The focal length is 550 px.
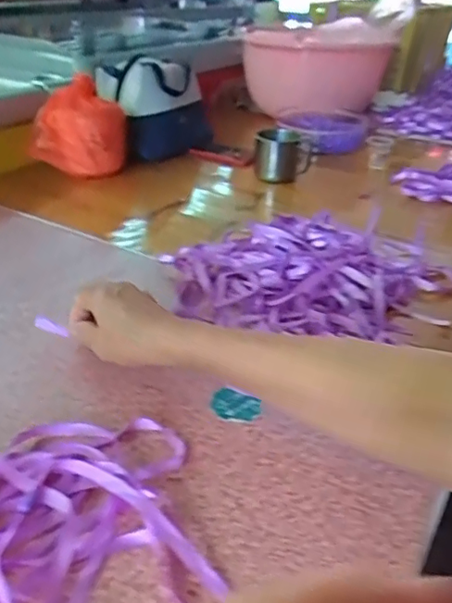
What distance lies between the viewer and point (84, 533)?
36.5cm

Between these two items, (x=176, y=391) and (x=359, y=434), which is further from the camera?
(x=176, y=391)

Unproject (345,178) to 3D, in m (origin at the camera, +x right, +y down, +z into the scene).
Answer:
(0.207, -0.213, 0.951)

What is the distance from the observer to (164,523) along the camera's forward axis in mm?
358

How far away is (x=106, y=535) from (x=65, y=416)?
0.429ft

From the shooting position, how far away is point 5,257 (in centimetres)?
68.6

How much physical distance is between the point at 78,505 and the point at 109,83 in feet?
2.908

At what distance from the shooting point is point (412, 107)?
4.271 feet

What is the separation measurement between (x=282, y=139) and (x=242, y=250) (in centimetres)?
36.5

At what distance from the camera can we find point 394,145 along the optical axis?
3.429 ft

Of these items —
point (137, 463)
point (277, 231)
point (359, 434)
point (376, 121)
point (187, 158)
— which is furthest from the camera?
point (376, 121)

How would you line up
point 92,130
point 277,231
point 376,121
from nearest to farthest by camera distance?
point 277,231 → point 92,130 → point 376,121

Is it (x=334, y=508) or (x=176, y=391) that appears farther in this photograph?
(x=176, y=391)

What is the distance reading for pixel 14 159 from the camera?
950 millimetres

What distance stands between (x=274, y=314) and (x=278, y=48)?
34.44 inches

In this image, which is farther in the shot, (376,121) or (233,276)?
(376,121)

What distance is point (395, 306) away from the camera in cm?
61.1

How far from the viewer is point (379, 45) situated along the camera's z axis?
1163 mm

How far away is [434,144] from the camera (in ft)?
3.746

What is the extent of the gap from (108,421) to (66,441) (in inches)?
1.77

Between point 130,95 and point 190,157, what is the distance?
15.8 centimetres

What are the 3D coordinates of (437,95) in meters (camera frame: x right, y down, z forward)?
(0.526, -0.512, 1.372)

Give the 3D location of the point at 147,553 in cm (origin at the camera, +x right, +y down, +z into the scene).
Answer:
(-5.1, 16.4, 35.6)
